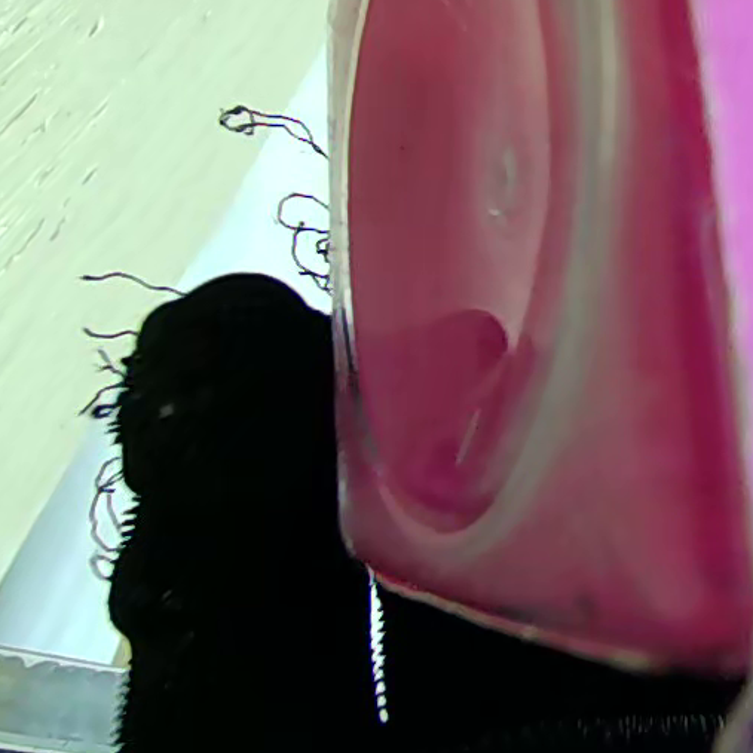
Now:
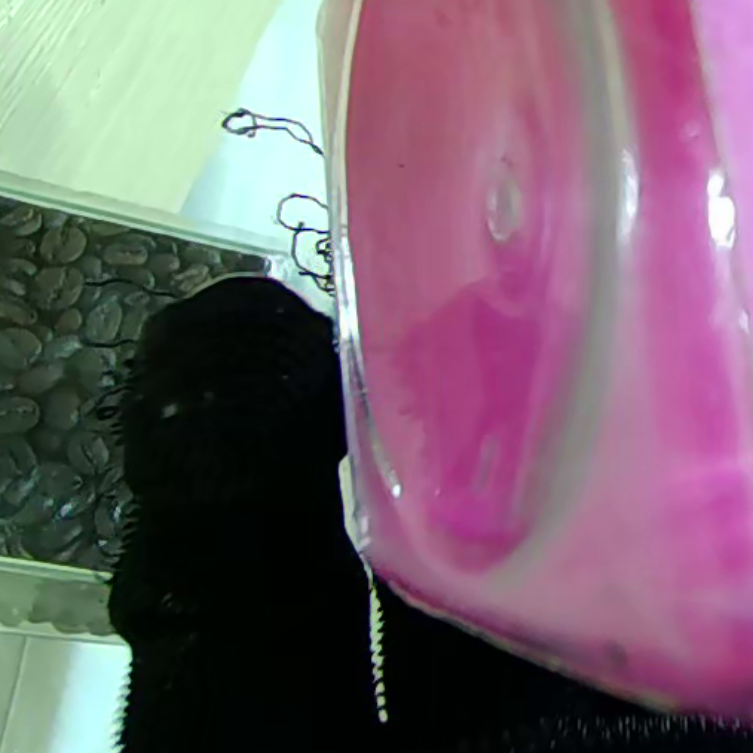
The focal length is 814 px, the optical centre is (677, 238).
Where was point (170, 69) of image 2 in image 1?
[55, 349]
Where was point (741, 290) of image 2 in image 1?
moved
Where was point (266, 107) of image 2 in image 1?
hidden
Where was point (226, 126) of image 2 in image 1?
hidden
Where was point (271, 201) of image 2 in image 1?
hidden
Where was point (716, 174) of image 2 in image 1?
moved
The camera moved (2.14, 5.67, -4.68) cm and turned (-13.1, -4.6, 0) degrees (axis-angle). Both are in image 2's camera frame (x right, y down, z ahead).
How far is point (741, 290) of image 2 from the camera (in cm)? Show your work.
In image 1: it moved, so can't triangulate
Depth ≈ 6.1 cm
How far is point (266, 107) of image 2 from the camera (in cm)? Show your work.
In image 1: hidden, so can't triangulate
Depth ≈ 62.3 cm
